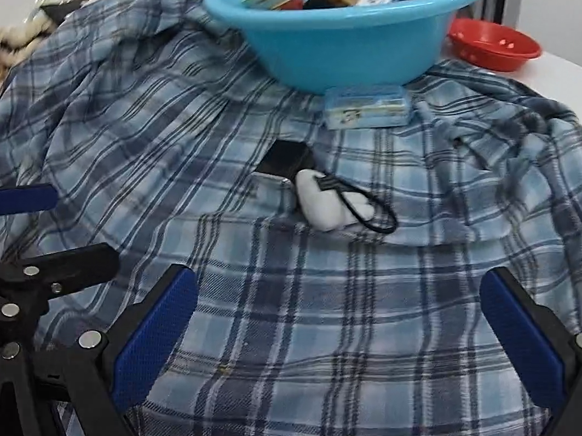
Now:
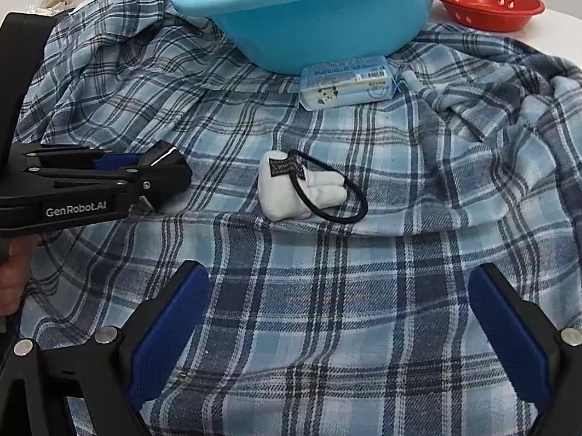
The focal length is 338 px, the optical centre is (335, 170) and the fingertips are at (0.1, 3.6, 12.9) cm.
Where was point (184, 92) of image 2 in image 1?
[207, 98]
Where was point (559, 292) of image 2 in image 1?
[553, 296]
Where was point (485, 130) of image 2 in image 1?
[490, 160]
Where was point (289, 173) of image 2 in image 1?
[335, 188]
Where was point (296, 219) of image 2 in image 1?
[339, 227]
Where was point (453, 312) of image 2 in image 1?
[469, 309]
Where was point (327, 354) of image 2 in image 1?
[364, 344]
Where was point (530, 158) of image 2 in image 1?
[530, 187]
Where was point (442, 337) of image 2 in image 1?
[459, 329]
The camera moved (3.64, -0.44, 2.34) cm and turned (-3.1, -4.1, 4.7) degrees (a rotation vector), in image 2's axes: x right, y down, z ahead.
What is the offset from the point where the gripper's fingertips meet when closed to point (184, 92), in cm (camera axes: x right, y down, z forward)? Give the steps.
In image 1: (207, 98)
Lens distortion: too large to triangulate
Estimated depth ≈ 31.2 cm
Right of the camera ≈ -15.4 cm
Down from the camera ≈ -8.0 cm
Offset = (right, down, depth) - fingertips = (-15.4, -8.0, 31.2) - (0.1, 3.6, 12.9) = (-15.5, -11.6, 18.3) cm
Would the fingertips close on that exact spot? no
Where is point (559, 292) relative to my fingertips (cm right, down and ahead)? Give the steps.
In image 1: (553, 296)
Lens distortion: too large to triangulate
Estimated depth ≈ 13.2 cm
Right of the camera ≈ 11.1 cm
Down from the camera ≈ 6.0 cm
Offset = (right, down, depth) - fingertips = (11.1, 6.0, 13.2) - (0.1, 3.6, 12.9) = (11.0, 2.4, 0.3) cm
Would the fingertips close on that exact spot? no
